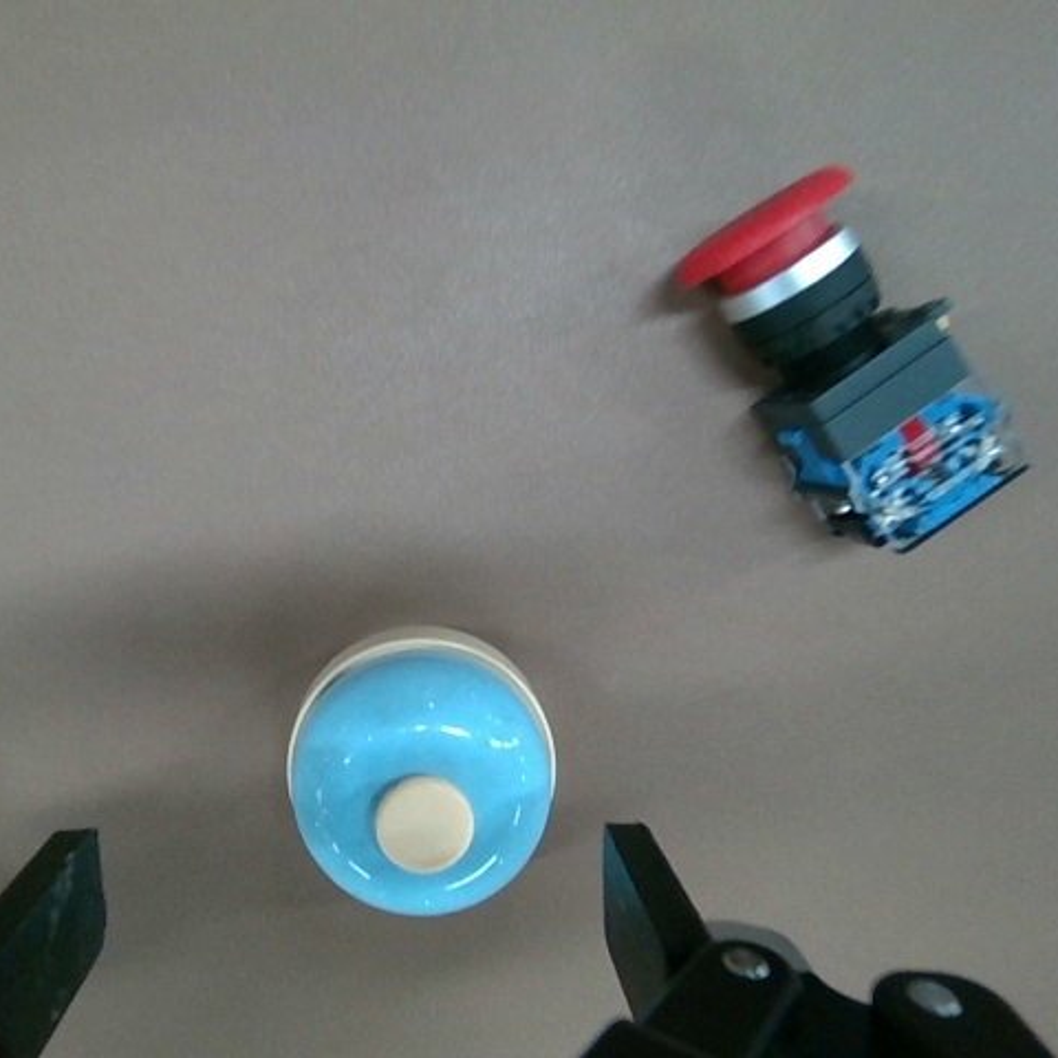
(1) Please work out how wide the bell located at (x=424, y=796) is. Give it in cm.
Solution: 6
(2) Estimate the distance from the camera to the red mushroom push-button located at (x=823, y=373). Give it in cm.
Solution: 18
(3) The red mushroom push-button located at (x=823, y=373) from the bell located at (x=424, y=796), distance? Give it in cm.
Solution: 12
